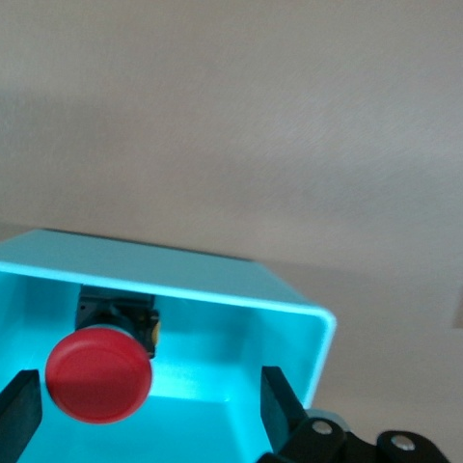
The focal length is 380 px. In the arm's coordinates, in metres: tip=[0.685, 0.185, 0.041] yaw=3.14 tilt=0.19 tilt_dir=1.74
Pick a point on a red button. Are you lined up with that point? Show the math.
Red button: pixel (99, 373)
Going straight down, the gripper lands at: (155, 323)
Offset right in the image: about -0.016 m
Offset up in the image: about 0.024 m (measured parallel to the ground, though from here the point appears below the landing spot)
Image right, in the arm's axes = (cos(yaw), sin(yaw)) = (cos(3.14), sin(3.14)) = (-1.000, 0.002)
Image up, in the arm's axes = (-sin(yaw), cos(yaw)) = (-0.002, -1.000)
Move = offset right * image right + offset up * image up = -0.016 * (-1.000, 0.002) + 0.024 * (-0.002, -1.000) = (0.016, -0.024) m
Target = tip + move = (0.685, 0.185) + (0.016, -0.024) = (0.701, 0.161) m
Length of the move = sqrt(0.016^2 + (-0.024)^2) = 0.029 m
Lined up (within 0.02 m)? 0.029 >= 0.02, so no
